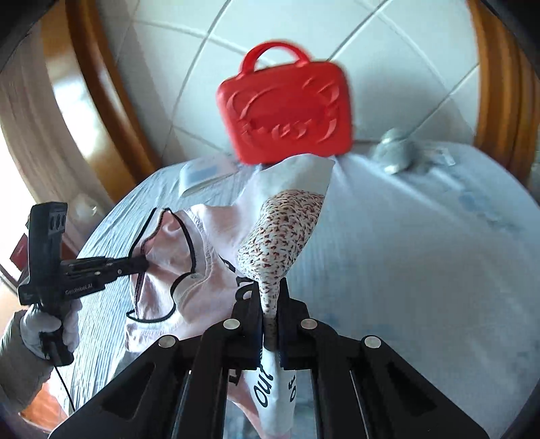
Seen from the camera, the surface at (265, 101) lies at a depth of 15.0in.
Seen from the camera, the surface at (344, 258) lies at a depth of 11.6in.
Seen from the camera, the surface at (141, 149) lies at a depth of 32.0in.
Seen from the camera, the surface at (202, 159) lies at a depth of 25.9in.
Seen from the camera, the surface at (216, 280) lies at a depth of 7.7in.
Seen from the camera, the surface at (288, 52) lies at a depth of 20.3in.
